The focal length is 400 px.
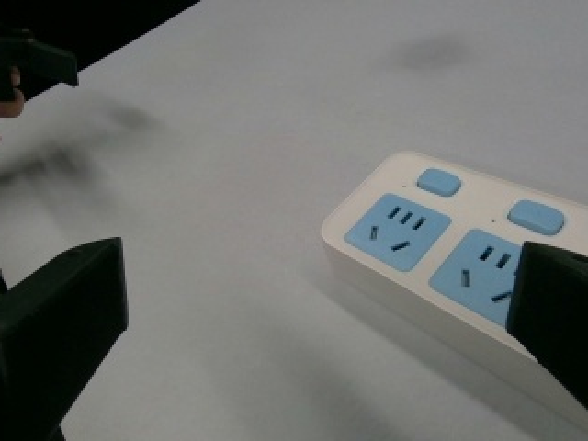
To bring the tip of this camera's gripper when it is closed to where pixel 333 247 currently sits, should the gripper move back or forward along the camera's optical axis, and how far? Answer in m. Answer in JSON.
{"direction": "forward", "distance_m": 0.067}

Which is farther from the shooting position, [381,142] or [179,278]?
[381,142]

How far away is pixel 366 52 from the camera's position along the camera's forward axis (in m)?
0.344

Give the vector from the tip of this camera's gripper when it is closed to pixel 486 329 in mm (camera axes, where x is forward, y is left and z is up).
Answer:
(26, -62, -31)

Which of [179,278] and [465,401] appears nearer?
[465,401]

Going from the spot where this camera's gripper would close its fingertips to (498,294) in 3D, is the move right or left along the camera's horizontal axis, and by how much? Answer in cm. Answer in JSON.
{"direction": "right", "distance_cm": 6.9}

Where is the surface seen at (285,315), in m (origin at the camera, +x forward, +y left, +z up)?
(0.196, 0.004, -0.046)

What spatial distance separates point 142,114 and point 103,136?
4.3cm

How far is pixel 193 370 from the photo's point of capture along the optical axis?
0.189 meters

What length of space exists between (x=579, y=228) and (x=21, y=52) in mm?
379

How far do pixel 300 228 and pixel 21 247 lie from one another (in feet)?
0.736

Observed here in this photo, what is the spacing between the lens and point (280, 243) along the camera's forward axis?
22.8 cm

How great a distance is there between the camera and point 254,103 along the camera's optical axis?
0.340 metres

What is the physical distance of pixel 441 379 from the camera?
159mm

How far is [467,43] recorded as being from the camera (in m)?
0.309

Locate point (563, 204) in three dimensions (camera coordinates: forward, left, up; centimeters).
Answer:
(16.3, -10.6, 0.6)

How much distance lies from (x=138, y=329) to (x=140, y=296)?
0.88 inches

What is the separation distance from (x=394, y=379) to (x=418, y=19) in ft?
1.039

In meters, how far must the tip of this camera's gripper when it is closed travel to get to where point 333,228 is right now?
0.075

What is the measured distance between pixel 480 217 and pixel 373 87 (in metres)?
0.171

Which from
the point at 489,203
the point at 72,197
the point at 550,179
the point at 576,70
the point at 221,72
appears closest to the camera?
the point at 489,203

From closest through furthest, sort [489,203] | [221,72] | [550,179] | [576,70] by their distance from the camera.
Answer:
[489,203] < [550,179] < [576,70] < [221,72]

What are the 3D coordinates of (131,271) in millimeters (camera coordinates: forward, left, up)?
(246, 102, -32)

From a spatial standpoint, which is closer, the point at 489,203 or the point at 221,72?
the point at 489,203

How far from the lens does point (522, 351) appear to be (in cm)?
13.1

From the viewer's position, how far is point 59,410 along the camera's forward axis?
60 millimetres

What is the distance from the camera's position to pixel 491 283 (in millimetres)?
148
